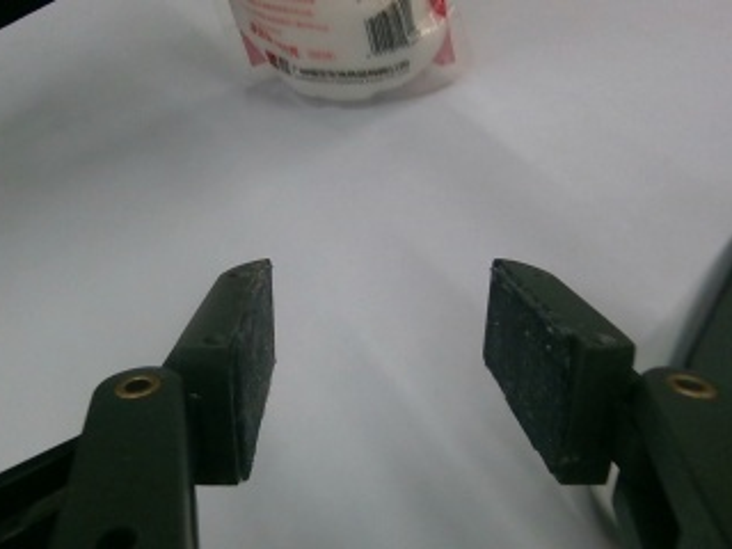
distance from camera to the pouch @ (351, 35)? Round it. Maybe 8 inches.
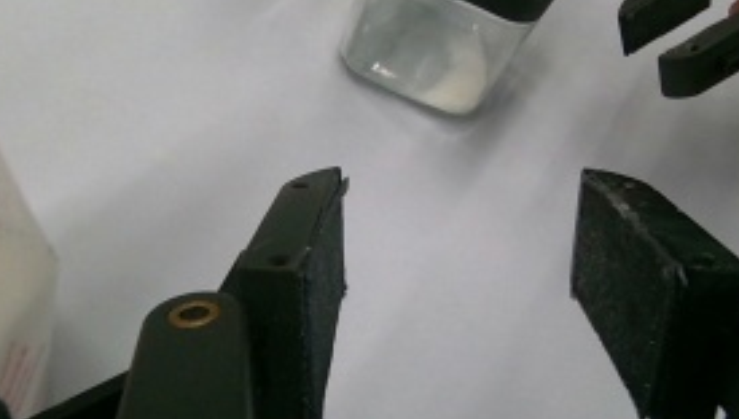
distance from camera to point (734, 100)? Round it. Maybe 14 inches.
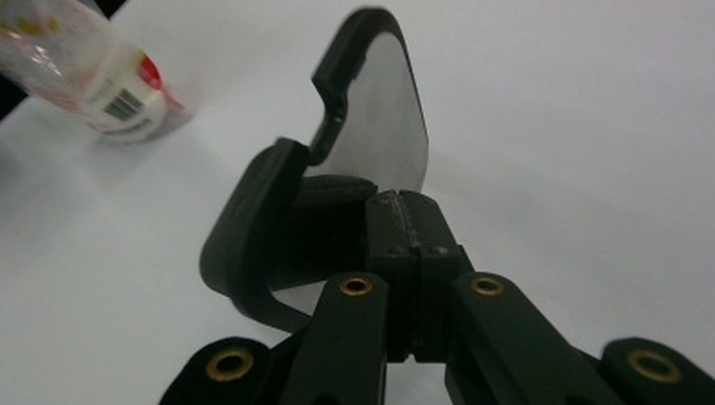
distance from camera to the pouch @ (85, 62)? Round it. Maybe 11 inches.
